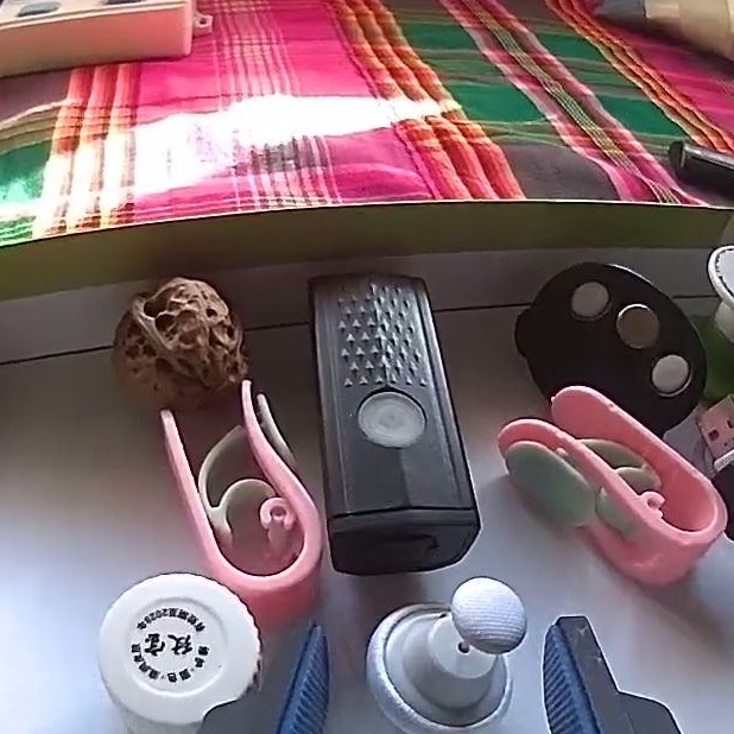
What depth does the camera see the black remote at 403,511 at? 0.128 m
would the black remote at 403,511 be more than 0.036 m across no
